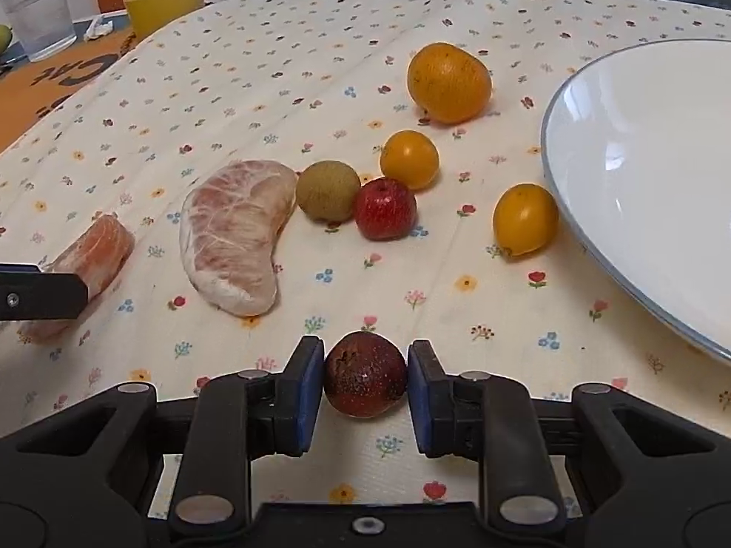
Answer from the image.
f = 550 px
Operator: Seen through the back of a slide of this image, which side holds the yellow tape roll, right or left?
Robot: Right.
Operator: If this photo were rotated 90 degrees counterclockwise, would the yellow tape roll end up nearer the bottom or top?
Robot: Bottom.
